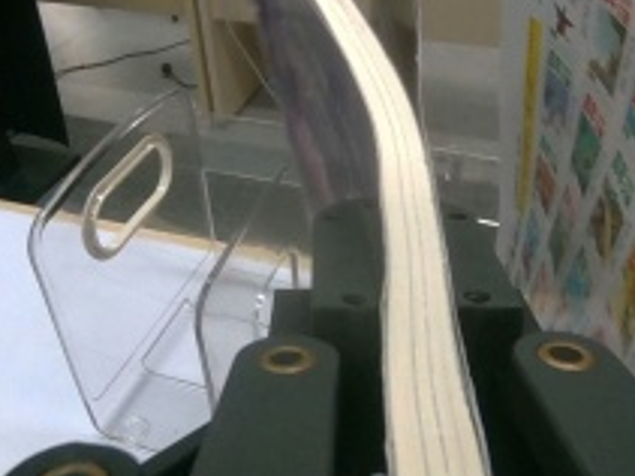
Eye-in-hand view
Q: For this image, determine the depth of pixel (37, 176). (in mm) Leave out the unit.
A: 1653
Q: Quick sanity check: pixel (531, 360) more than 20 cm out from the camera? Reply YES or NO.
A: NO
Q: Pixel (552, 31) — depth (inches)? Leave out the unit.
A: 8.9
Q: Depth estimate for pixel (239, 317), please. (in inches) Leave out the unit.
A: 12.1
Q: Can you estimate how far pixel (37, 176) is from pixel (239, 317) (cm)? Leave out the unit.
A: 151.5
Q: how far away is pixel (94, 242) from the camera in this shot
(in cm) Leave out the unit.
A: 31.7
